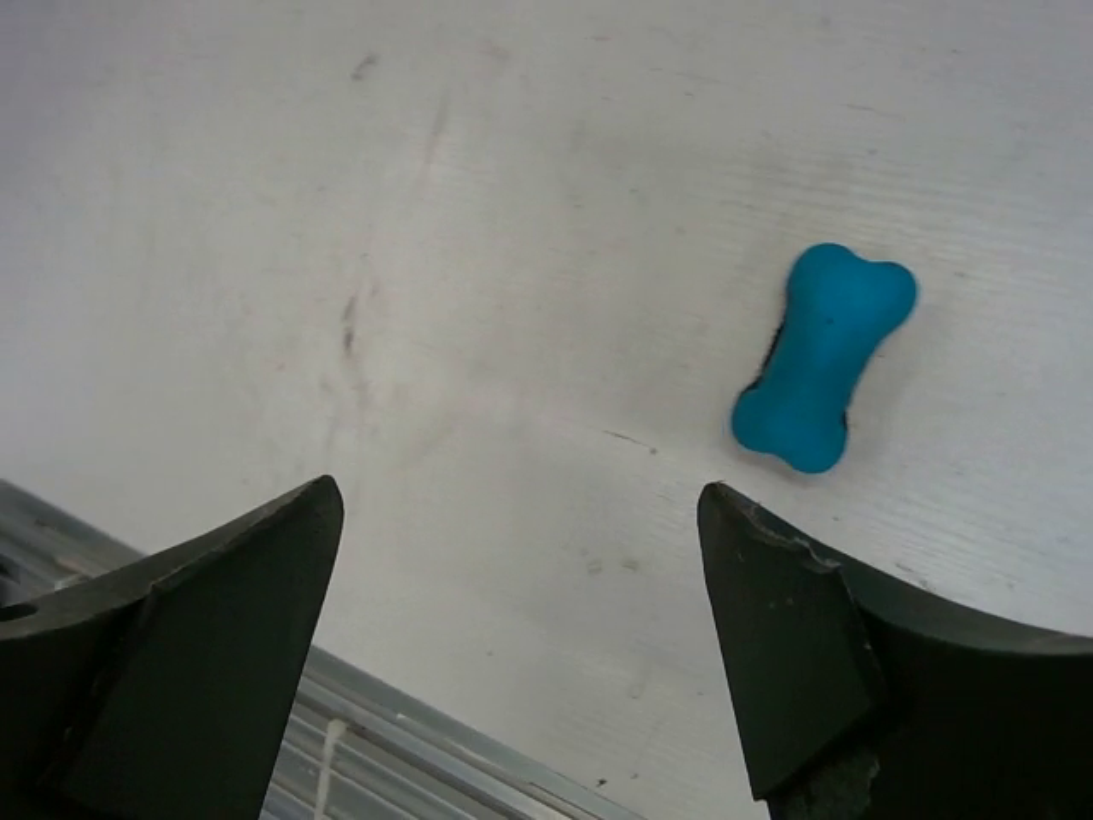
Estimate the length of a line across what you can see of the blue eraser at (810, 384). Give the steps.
Physical span ≈ 6.9 cm
Endpoints: (779, 459), (864, 260)
Apparent span = sqrt((864 - 779)^2 + (459 - 260)^2) = 216 px
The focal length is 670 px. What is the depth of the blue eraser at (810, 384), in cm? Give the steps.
Depth = focal length * physical span / apparent span = 670 * 6.9 / 216 = 21.4 cm
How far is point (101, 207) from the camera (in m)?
0.36
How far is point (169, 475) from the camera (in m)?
0.36
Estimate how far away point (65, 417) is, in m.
0.39
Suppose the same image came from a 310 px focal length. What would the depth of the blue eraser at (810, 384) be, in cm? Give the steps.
Depth = focal length * physical span / apparent span = 310 * 6.9 / 216 = 9.9 cm
